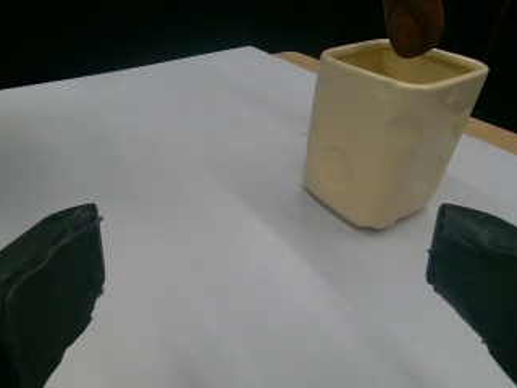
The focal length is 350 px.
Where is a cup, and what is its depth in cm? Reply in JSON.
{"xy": [386, 138], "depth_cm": 20.3}
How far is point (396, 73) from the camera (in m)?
0.262
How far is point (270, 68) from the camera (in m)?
0.533
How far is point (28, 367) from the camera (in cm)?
6.1
